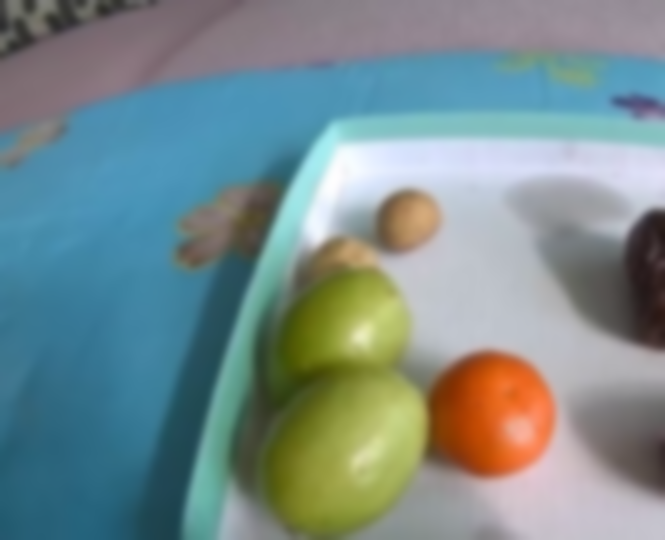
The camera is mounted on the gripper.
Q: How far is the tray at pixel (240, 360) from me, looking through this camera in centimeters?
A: 18 cm
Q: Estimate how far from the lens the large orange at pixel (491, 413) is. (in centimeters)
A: 14 cm
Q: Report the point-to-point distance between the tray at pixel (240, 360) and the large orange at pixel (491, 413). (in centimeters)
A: 8 cm
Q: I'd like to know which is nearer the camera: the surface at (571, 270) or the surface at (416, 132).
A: the surface at (571, 270)
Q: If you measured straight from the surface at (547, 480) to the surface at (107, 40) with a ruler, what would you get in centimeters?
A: 81 cm
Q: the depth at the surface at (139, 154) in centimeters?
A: 37 cm
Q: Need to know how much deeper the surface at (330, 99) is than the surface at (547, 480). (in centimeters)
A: 22 cm
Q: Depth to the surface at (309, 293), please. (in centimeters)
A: 18 cm
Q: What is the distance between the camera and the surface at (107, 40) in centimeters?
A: 73 cm
